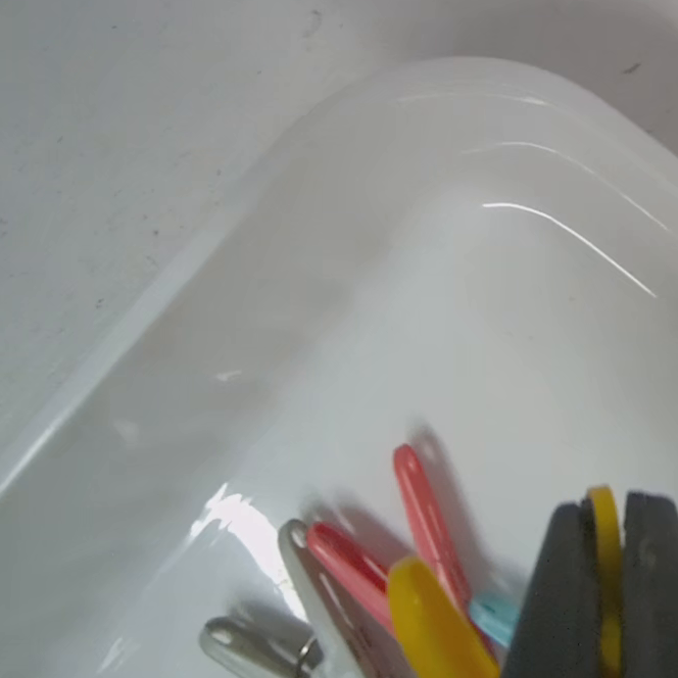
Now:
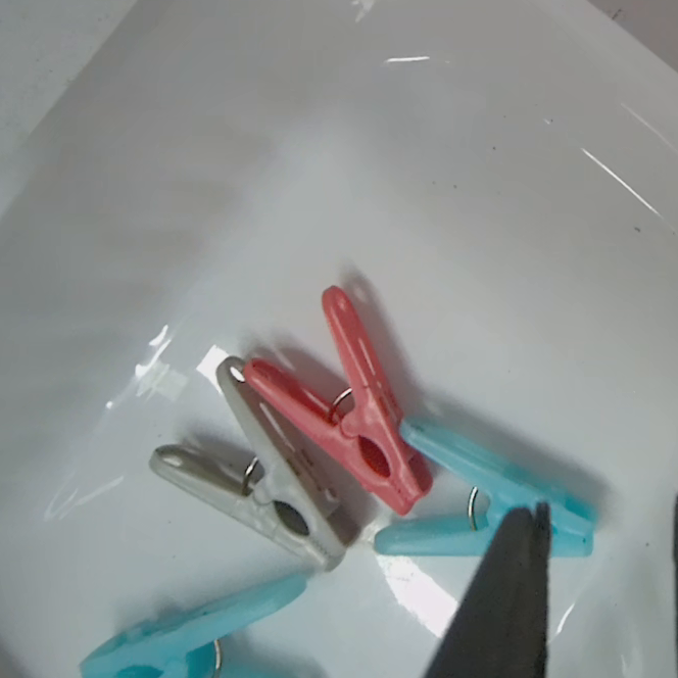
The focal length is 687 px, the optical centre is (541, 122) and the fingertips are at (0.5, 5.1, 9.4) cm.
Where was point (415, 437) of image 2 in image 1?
[485, 619]
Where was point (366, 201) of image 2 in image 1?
[439, 351]
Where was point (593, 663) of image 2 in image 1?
out of view
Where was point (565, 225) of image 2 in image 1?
[645, 383]
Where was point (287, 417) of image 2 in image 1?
[348, 590]
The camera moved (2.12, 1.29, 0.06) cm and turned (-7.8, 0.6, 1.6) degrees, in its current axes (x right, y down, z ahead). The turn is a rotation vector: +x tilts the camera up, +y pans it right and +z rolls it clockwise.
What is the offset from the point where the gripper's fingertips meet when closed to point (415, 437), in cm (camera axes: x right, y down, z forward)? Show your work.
Same point in image 1: (485, 619)
Lens distortion: small
Without the rotation = (485, 619) rotated by (7.8, -0.6, -1.6) degrees = (494, 490)
Parallax in x = 494 - 415 = 79 px
Pixels from centre = 494 - 541 = -47 px
Depth = (focal length * move right - pixels from centre * move ahead) / parallax = (687 * 2.12 - (-47) * 0.06) / 79 = (1456.44 - (-2.82)) / 79 = 1459.26 / 79 = 18.5 cm
Right of the camera: about -3.4 cm
Down from the camera: about 7.9 cm
From the fingertips = (right, down, depth) - fingertips = (-3.4, 7.9, 18.5) - (0.5, 5.1, 9.4) = (-3.9, 2.8, 9.1) cm
Is that point where the fingertips would close? no
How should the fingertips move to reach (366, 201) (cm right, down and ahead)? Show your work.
Same point in image 1: (439, 351)
Lens distortion: small
Without the rotation = (439, 351) rotated by (7.8, -0.6, -1.6) degrees = (440, 254)
Parallax in x = 440 - 366 = 74 px
Pixels from centre = 440 - 541 = -101 px
Depth = (focal length * move right - pixels from centre * move ahead) / parallax = (687 * 2.12 - (-101) * 0.06) / 74 = (1456.44 - (-6.06)) / 74 = 1462.5 / 74 = 19.8 cm
Right of the camera: about -5.1 cm
Down from the camera: about 2.1 cm
From the fingertips = (right, down, depth) - fingertips = (-5.1, 2.1, 19.8) - (0.5, 5.1, 9.4) = (-5.6, -3.0, 10.4) cm
Is that point where the fingertips would close? no
